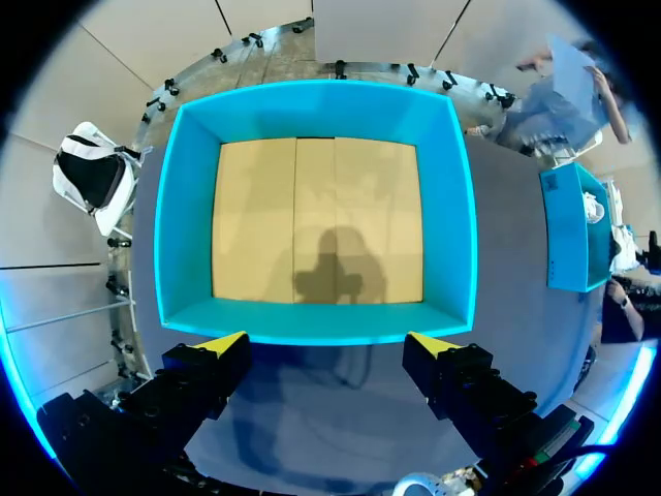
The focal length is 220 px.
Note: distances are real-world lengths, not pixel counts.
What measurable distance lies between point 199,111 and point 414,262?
40.8 centimetres

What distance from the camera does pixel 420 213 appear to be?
341 mm

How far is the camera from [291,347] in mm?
342

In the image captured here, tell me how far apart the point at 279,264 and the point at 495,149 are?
52.1cm

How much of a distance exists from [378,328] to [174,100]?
6.912ft

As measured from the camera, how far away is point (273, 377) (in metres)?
0.341

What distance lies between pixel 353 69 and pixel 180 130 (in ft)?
4.834

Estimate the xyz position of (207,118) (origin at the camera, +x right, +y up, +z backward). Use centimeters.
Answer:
(-18.1, 20.1, -24.4)

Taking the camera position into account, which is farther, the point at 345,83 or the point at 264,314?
the point at 264,314

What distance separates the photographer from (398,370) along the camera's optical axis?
34.3cm

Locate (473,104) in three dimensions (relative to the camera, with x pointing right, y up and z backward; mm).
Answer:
(1134, 1161, -1129)

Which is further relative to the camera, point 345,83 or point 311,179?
point 311,179

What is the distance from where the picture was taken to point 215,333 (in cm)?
20.2

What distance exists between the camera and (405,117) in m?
0.259

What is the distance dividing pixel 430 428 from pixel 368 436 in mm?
151

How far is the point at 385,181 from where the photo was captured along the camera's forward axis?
0.339 metres

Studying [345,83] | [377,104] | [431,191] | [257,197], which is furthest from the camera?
[257,197]

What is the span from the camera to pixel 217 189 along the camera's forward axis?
0.335 m

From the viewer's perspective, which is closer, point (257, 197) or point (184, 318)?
point (184, 318)

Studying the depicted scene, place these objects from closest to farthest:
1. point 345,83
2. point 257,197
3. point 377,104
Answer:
point 345,83 → point 377,104 → point 257,197

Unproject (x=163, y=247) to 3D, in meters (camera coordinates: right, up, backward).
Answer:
(-0.200, 0.007, -0.211)

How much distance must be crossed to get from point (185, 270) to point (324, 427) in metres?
0.392

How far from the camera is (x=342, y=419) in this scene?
1.124 ft
